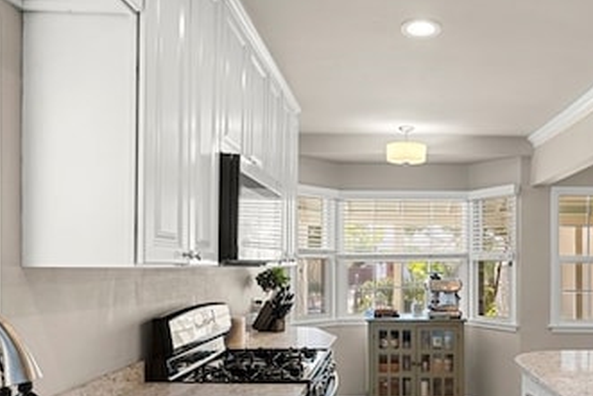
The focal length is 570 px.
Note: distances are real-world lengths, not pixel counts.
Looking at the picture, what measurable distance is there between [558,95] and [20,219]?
11.0ft

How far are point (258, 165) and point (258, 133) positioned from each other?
22 cm

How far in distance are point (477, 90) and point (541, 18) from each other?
1120 mm

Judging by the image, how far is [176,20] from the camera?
75.6 inches

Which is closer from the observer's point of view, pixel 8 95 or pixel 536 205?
pixel 8 95

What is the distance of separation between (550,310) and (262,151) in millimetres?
3323

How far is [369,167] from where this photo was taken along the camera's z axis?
18.8 feet

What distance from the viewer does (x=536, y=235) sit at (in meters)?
4.98

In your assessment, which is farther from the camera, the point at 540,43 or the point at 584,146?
the point at 584,146

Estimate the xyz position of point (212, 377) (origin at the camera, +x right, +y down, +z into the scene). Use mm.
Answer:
(-342, 750, 2380)

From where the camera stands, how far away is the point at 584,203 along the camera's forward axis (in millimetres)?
5014

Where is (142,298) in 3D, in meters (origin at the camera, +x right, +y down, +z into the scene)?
(-0.61, 0.42, 2.40)

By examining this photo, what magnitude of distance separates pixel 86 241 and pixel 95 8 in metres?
0.61

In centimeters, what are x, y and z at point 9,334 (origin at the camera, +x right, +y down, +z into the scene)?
(-50, 25, 108)

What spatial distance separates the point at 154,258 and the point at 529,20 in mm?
2020

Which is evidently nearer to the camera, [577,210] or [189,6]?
[189,6]

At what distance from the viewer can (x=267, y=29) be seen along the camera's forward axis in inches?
116

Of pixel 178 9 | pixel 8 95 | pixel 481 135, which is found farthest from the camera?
pixel 481 135

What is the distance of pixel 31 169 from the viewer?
5.51 ft

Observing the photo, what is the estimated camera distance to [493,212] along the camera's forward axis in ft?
17.5

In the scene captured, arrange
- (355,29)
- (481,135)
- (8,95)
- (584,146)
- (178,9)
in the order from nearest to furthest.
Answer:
(8,95) < (178,9) < (355,29) < (584,146) < (481,135)

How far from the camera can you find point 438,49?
305 cm

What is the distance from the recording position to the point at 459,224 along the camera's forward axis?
557cm
